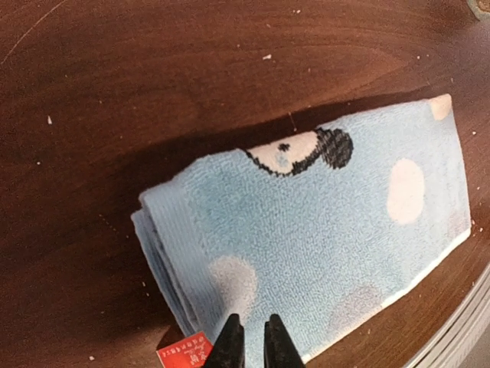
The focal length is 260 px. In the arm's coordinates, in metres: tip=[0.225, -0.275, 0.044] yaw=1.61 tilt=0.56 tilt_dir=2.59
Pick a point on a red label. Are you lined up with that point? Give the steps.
Red label: pixel (184, 355)
Going straight down, the gripper lands at: (244, 312)
Gap right in the picture: about -0.028 m
Gap up in the picture: about -0.026 m
Picture right, in the arm's axes = (cos(yaw), sin(yaw)) = (cos(1.61), sin(1.61)) = (-0.039, 0.999)
Picture up, in the arm's axes = (-sin(yaw), cos(yaw)) = (-0.999, -0.039)
Move = gap right * picture right + gap up * picture up = -0.028 * (-0.039, 0.999) + (-0.026) * (-0.999, -0.039) = (0.027, -0.027) m
New position = tip + move = (0.225, -0.275) + (0.027, -0.027) = (0.252, -0.302) m
Distance to move = sqrt(0.027^2 + (-0.027)^2) = 0.038 m
Lined up (within 0.02 m)? 0.038 >= 0.02, so no
